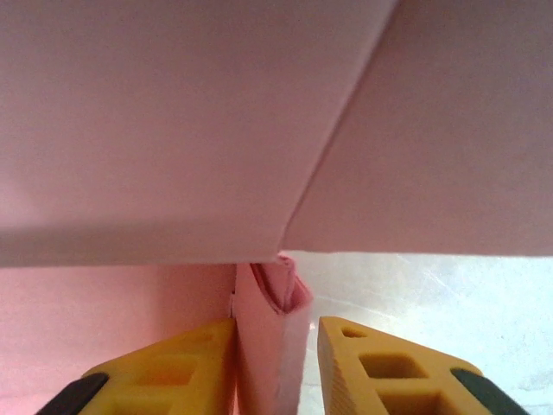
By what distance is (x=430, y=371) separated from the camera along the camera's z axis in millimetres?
62

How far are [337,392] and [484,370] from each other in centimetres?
8.7

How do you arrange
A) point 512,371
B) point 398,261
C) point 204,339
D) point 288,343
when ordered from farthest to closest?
point 512,371 → point 398,261 → point 204,339 → point 288,343

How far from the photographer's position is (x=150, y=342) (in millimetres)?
92

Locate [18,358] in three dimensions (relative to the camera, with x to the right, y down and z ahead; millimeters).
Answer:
(-63, 37, 84)

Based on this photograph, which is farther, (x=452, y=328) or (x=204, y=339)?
(x=452, y=328)

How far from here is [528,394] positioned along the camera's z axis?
0.13m

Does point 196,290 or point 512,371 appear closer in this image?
point 196,290

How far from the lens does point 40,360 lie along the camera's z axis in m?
0.09

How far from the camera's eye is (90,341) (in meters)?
0.09

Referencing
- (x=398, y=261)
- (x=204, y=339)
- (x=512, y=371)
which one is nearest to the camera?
(x=204, y=339)

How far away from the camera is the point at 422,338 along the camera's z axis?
11.2 centimetres

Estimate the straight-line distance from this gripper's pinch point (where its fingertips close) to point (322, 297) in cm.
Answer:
1.7

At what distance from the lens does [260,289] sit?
2.53 inches

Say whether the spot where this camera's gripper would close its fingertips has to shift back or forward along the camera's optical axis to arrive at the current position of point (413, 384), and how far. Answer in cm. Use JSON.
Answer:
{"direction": "back", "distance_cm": 3.4}

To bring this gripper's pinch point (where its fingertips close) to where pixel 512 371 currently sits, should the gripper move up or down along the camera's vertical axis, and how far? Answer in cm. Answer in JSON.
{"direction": "down", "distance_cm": 2.6}

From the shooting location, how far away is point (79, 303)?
84 millimetres

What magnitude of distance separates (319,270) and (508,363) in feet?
0.29

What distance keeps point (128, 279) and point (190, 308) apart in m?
0.02

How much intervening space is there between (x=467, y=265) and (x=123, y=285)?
0.10 m

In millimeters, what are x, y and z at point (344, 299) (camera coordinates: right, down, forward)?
(21, 27, 101)

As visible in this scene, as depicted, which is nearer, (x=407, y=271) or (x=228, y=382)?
(x=228, y=382)

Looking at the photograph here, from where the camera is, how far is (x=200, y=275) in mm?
90

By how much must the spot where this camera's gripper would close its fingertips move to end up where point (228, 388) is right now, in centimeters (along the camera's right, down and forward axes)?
(-1.1, 0.6, -1.7)

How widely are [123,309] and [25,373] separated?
0.03 meters

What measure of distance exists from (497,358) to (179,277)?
11.8 cm

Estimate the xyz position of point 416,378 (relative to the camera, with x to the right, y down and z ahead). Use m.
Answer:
(0.026, 0.031, 0.061)
